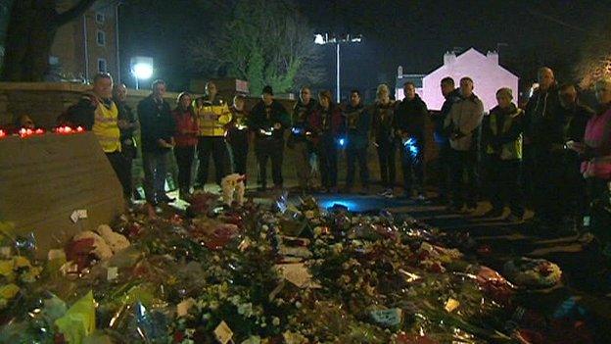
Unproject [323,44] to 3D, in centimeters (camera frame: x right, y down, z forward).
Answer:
(112, -786, 4359)

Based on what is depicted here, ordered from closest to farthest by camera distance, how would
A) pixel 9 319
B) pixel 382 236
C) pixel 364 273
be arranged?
pixel 9 319, pixel 364 273, pixel 382 236

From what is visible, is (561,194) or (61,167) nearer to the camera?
(61,167)

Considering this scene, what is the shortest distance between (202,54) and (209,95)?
3063cm

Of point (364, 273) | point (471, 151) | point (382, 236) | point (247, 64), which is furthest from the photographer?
point (247, 64)

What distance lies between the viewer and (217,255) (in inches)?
217

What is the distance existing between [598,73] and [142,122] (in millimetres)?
31227

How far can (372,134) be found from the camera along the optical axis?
11.7m

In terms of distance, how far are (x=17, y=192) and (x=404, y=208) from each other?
632 centimetres

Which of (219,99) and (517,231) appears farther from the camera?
(219,99)

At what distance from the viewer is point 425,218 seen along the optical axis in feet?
30.5

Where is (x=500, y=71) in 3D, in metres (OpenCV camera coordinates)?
(12.15, -6.27, 43.88)

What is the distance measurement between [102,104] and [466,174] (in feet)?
16.6

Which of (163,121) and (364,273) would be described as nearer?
(364,273)

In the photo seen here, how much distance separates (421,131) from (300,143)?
2.21 meters

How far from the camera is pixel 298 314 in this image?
4441 mm

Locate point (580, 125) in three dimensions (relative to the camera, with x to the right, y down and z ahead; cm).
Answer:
(318, -53, 817)

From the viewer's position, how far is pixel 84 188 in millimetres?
6012

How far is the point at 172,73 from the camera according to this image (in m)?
43.7

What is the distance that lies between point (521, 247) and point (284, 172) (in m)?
7.16

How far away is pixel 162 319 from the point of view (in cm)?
378

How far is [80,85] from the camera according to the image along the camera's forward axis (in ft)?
33.5

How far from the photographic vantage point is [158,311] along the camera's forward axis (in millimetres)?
3898
